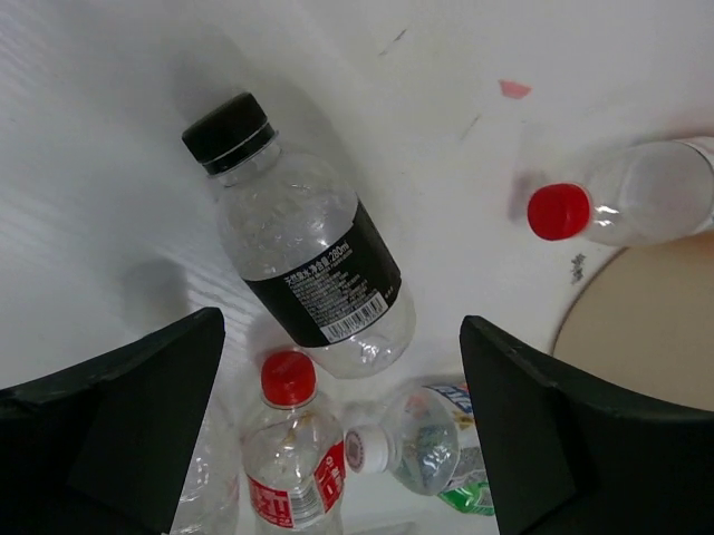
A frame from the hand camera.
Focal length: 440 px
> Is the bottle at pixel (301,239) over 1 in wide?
Yes
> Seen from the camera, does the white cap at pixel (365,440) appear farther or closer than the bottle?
Farther
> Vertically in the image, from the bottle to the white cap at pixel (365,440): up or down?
Down
